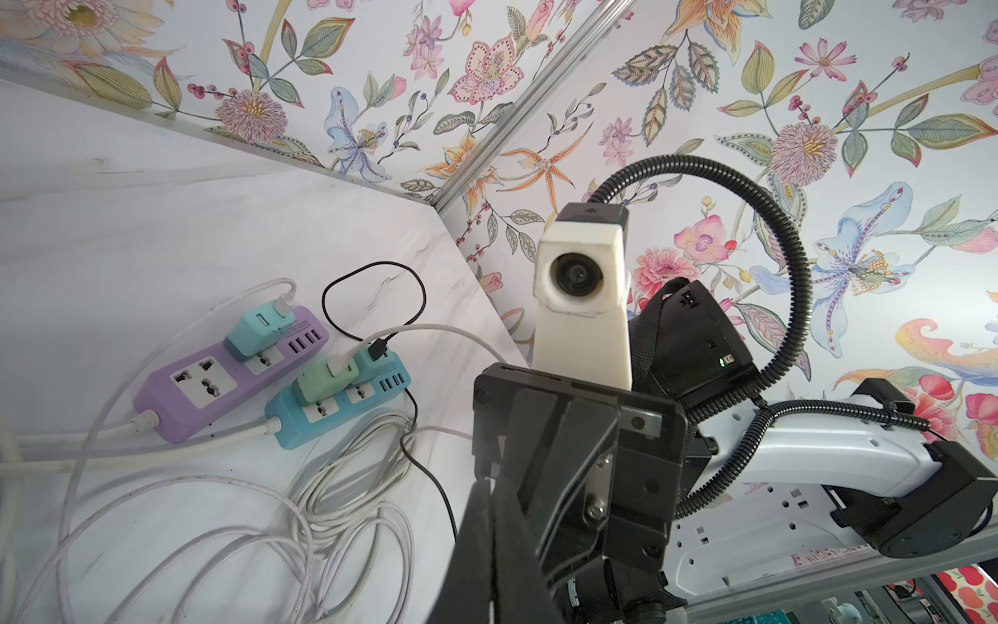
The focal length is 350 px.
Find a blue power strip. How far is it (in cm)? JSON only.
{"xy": [303, 427], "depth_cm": 32.1}
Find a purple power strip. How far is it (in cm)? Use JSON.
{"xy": [206, 384], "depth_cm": 28.9}
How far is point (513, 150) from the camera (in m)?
0.860
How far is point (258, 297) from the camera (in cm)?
39.6
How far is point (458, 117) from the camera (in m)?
0.759
